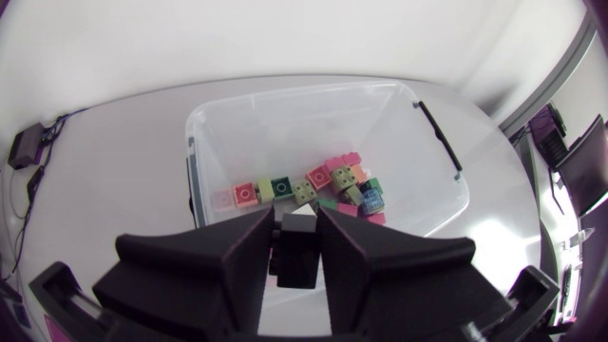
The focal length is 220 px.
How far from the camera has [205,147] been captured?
0.694 feet

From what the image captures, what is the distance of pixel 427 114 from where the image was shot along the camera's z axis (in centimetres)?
23.5

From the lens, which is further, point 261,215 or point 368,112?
point 368,112

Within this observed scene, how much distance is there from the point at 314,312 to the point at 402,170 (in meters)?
0.253

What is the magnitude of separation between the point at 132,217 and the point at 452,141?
0.752m

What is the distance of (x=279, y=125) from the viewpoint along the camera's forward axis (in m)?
0.252

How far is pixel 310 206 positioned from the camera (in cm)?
31.3

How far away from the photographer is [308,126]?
272 mm

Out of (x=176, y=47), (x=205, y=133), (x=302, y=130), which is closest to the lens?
(x=205, y=133)

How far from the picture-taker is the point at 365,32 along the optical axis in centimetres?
42.4

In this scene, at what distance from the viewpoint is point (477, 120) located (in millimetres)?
553

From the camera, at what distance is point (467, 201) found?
0.184 metres

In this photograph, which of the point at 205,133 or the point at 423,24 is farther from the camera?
the point at 423,24

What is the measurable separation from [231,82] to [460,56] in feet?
2.344

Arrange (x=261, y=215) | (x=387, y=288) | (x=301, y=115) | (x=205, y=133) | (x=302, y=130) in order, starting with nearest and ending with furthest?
(x=387, y=288) → (x=261, y=215) → (x=205, y=133) → (x=301, y=115) → (x=302, y=130)

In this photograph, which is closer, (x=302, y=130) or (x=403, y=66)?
(x=302, y=130)

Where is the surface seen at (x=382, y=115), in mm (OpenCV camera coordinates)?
(131, -59, 300)

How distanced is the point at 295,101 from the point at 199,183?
0.427ft

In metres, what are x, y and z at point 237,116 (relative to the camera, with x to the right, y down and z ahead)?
(-0.060, -0.040, 0.215)

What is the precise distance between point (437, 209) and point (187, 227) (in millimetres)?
361

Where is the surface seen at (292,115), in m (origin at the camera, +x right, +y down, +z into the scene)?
(-0.003, -0.045, 0.244)

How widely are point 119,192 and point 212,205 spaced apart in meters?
0.277

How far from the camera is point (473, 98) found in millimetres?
739
